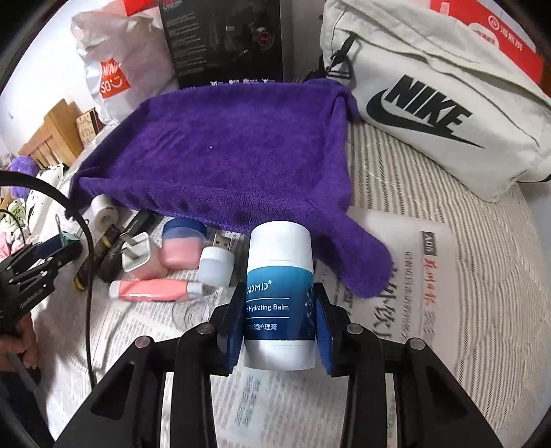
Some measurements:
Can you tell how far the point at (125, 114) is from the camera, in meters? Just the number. 0.299
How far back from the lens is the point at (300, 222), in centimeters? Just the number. 12.7
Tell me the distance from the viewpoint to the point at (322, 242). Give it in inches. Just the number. 5.1
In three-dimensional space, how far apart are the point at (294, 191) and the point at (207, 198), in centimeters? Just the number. 7.2
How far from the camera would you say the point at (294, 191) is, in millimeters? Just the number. 172
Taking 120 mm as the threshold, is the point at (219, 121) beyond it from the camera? Yes
